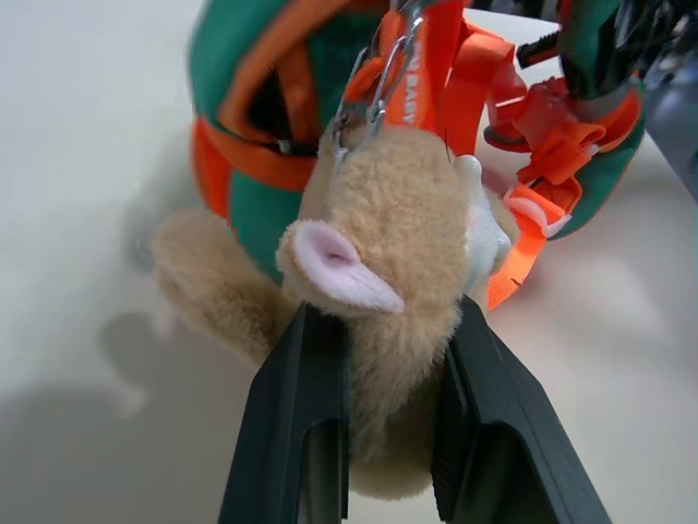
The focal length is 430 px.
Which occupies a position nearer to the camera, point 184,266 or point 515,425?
point 515,425

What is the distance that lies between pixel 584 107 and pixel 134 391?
24.4 cm

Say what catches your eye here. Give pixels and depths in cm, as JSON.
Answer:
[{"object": "beige plush toy charm", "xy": [382, 295], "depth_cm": 6.7}]

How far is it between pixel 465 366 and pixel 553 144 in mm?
193

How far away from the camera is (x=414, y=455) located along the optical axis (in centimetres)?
7.1

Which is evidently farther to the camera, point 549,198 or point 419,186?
point 549,198

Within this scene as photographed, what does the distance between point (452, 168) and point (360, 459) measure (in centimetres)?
5.7

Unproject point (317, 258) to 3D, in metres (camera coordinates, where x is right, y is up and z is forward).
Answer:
(-0.005, 0.001, 0.066)

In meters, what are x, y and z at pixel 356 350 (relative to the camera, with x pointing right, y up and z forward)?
(0.001, -0.013, 0.066)

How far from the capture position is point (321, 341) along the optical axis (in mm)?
64

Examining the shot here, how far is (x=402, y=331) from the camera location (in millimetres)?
67

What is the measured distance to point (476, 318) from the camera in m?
0.073

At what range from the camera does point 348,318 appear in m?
0.067

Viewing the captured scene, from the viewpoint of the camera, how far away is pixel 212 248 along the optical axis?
96 millimetres

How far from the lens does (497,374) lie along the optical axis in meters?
0.064

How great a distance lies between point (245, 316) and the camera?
85 millimetres

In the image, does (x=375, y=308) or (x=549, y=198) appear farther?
(x=549, y=198)

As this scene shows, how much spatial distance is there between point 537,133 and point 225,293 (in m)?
0.200
